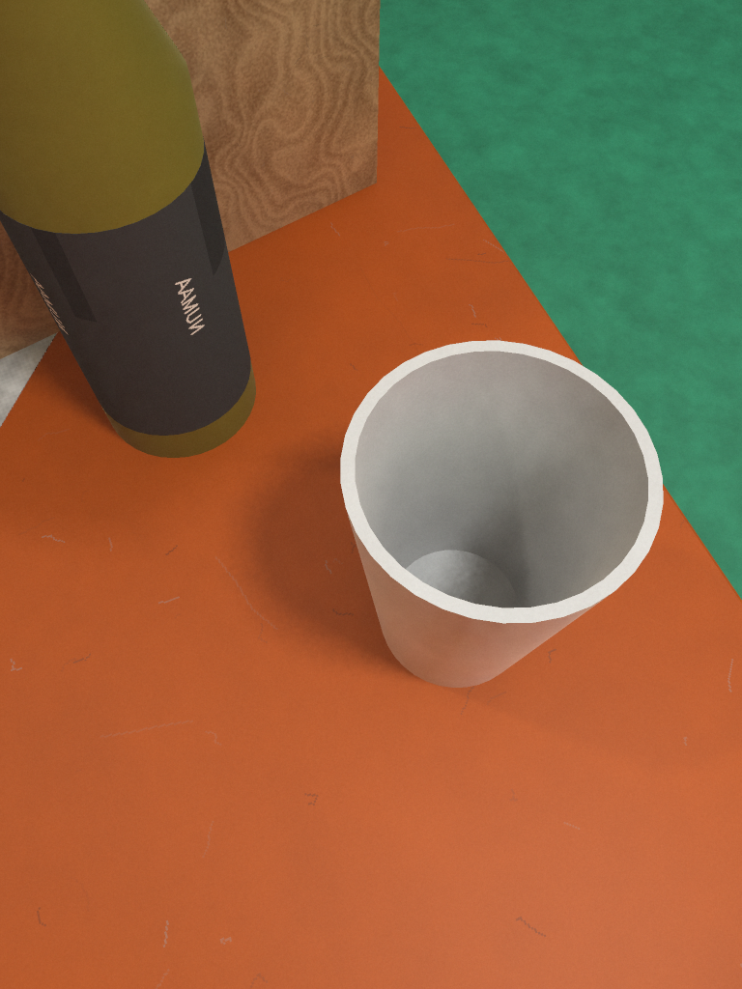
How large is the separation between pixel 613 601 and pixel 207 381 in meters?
0.15

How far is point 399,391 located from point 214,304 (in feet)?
0.25

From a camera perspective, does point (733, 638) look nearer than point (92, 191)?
No

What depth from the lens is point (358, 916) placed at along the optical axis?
20.4 cm

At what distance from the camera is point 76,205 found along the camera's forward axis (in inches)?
6.64

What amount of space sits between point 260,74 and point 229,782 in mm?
227

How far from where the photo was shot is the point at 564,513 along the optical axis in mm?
199

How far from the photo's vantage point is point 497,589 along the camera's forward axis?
0.793 ft

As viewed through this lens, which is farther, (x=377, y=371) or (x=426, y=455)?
(x=377, y=371)

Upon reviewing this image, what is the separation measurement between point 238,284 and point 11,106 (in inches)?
6.01

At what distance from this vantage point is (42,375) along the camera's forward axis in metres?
0.28

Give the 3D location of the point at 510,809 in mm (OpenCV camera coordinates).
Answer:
(39, 89, 216)

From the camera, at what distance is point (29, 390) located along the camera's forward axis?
0.28 meters

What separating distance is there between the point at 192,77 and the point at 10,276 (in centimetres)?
9.0

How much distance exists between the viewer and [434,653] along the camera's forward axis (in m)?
0.19

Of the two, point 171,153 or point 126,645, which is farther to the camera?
point 126,645

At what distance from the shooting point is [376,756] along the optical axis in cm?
22.2

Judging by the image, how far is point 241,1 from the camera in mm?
235

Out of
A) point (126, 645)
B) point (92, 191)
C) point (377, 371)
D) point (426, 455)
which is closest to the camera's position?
point (92, 191)

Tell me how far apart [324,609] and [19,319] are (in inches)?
6.08

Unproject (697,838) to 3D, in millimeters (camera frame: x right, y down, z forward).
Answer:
(91, 96, 213)

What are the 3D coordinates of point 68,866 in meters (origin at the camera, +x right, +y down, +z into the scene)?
(-0.083, 0.101, 0.208)

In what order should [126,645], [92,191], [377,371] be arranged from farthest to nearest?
[377,371], [126,645], [92,191]
